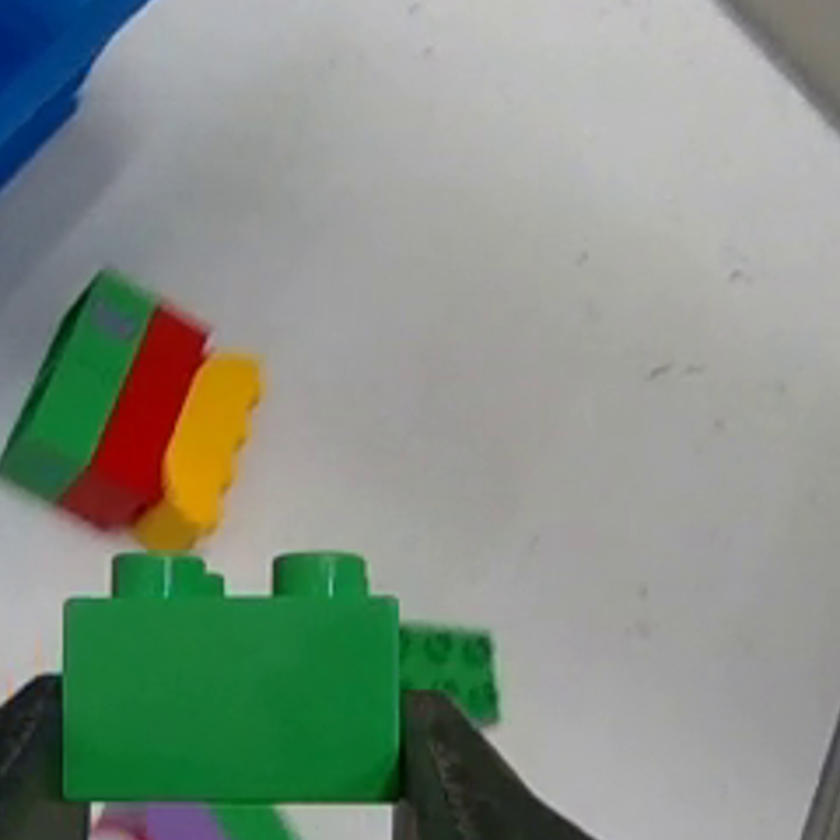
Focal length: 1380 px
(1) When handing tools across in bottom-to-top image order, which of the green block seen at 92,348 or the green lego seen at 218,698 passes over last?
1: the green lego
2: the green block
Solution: 2
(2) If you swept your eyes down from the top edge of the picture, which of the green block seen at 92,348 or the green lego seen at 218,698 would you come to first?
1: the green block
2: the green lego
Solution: 1
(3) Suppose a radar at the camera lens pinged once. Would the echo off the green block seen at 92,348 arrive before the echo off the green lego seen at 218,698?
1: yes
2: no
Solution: 2
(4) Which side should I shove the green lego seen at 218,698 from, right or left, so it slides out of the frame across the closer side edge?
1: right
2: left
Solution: 1
